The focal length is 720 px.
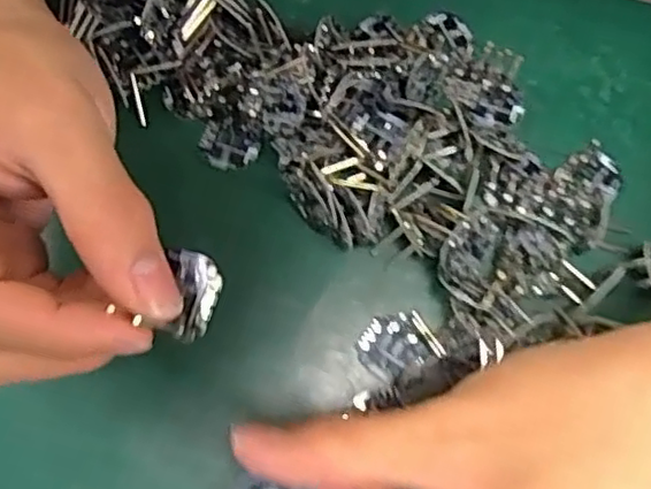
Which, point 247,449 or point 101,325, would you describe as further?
point 247,449

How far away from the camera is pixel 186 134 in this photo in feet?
0.939

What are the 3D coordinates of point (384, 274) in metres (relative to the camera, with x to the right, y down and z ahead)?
(0.022, 0.011, 0.280)

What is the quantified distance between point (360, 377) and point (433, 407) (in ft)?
0.296

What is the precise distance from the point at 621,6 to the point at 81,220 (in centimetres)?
24.2

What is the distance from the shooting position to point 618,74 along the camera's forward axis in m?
0.301

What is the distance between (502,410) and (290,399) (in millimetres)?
110

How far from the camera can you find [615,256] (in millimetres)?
285

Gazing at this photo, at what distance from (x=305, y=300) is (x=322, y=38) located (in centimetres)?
10.2

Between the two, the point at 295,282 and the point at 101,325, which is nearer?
the point at 101,325

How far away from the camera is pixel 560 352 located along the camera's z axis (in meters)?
0.183

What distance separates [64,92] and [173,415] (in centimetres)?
13.0

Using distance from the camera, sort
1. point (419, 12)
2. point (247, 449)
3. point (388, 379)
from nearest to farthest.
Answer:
point (247, 449)
point (388, 379)
point (419, 12)

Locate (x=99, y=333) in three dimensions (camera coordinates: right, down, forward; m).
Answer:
(-0.055, 0.021, 0.170)

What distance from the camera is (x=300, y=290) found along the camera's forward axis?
10.93 inches

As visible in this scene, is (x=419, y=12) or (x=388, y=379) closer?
(x=388, y=379)

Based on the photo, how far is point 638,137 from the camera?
29.6cm

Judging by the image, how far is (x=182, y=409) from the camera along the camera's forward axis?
26.1 cm

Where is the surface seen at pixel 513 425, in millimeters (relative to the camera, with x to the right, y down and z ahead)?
(43, 41, 168)

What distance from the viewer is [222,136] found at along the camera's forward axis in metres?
0.284

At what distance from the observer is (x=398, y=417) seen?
0.598 feet

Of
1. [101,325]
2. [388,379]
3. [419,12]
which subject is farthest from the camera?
[419,12]

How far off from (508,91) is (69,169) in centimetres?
18.5
